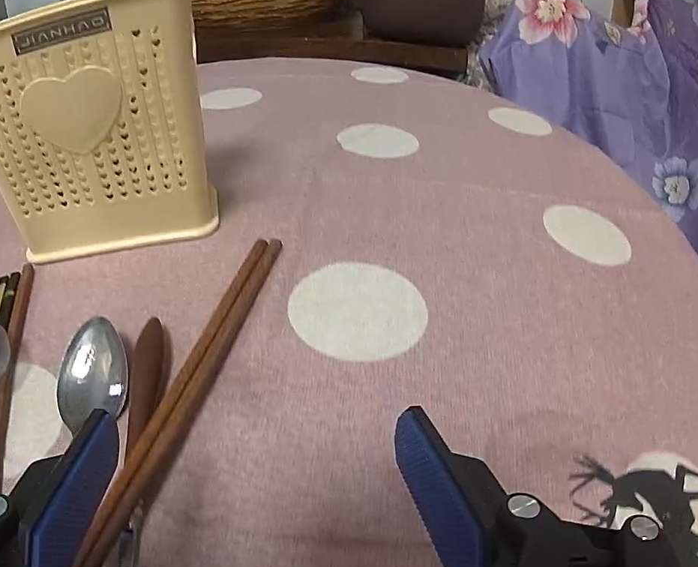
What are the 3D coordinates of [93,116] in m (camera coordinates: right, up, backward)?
(-0.130, 0.090, -0.203)

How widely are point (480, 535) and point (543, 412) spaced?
0.457 feet

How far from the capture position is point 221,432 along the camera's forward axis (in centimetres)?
17.8

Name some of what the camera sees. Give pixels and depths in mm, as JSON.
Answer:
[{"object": "shiny steel spoon", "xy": [93, 368], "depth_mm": 173}, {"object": "brown wooden spoon", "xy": [150, 352], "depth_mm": 193}]

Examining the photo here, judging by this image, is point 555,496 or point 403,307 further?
point 403,307

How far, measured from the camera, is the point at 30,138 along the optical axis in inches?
7.79

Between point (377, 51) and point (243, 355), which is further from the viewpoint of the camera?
point (377, 51)

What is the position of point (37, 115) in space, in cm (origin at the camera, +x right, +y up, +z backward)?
(-15.9, 9.2, -19.1)

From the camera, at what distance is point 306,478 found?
0.17 meters

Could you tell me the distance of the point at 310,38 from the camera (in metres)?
0.70

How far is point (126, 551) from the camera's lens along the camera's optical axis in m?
0.13

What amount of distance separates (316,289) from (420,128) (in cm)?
23.8

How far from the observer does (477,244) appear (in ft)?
0.93

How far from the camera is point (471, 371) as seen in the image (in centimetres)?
21.0

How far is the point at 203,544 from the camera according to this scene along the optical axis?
142 mm

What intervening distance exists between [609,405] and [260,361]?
0.17 meters

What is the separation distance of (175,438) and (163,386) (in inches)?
1.33

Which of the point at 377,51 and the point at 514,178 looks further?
the point at 377,51
